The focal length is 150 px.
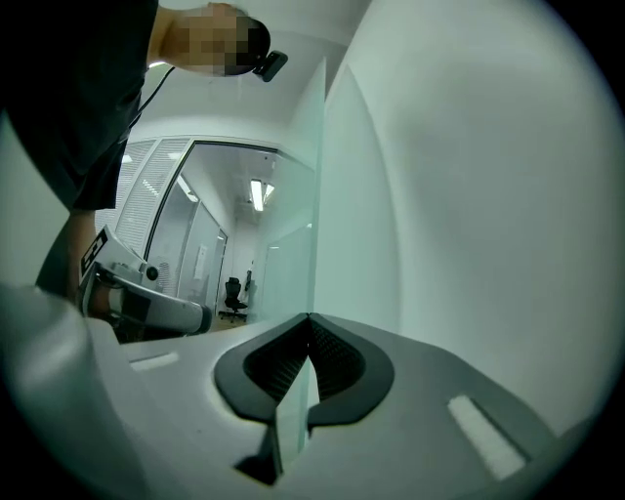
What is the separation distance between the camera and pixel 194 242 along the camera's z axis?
1893mm

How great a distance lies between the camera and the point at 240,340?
0.067 meters

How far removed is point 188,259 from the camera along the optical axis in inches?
69.24

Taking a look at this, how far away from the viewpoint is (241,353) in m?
0.058

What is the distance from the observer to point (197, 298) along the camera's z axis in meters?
2.063

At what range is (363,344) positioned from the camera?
0.065 meters

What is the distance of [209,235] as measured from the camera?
234.0cm
